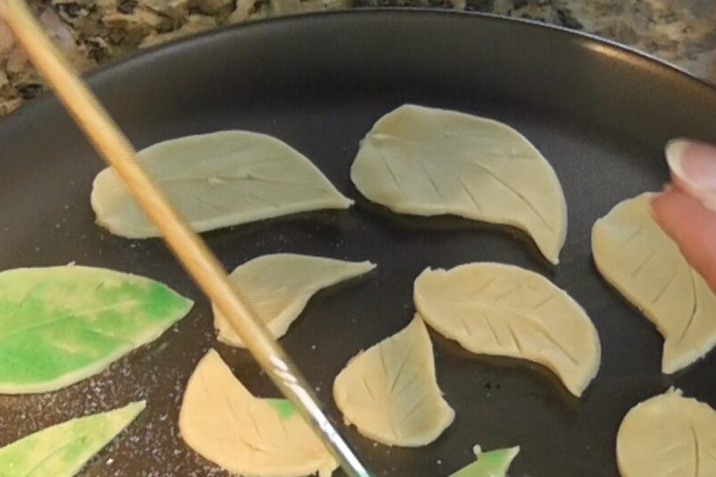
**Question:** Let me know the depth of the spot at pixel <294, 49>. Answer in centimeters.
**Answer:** 43.7 centimeters.

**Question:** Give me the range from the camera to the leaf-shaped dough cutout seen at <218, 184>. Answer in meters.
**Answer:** 0.417 meters.

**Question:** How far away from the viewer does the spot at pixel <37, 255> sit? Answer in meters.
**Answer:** 0.408 meters.

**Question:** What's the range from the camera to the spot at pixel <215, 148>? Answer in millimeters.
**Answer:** 423 millimeters.

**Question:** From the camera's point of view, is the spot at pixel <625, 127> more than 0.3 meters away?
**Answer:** Yes.

